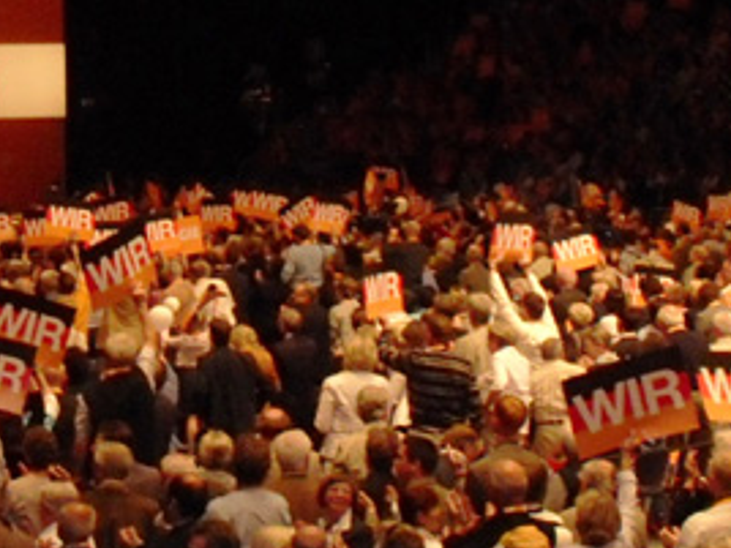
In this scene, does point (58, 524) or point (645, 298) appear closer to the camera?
point (58, 524)

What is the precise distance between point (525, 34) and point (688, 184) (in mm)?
5458

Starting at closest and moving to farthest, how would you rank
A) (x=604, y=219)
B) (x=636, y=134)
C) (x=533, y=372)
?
1. (x=533, y=372)
2. (x=604, y=219)
3. (x=636, y=134)

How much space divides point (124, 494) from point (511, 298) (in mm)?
6082

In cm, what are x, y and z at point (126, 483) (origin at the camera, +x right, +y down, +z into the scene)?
(-95, 84, 917)

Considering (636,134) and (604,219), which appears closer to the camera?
(604,219)

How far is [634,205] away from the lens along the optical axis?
26.5m

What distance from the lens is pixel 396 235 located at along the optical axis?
60.4 ft

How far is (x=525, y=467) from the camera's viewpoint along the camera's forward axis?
28.0 ft

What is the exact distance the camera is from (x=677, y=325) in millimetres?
12825

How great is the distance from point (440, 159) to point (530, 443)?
18175 mm

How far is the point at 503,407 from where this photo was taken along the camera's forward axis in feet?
30.9

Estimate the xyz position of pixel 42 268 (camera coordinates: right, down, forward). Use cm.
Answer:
(-223, -4, 1585)

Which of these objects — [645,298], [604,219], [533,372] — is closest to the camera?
[533,372]

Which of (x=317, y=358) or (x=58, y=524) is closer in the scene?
(x=58, y=524)

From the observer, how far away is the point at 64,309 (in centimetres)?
1156

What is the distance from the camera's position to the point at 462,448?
9.81 m

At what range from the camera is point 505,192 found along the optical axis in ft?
76.2

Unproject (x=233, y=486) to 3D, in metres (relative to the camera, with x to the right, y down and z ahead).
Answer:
(-0.52, 0.84, 9.11)

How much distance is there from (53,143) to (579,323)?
18.9 metres

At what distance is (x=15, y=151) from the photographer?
101 ft

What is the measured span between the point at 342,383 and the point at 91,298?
12.4 ft

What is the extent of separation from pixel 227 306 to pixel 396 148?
1508cm
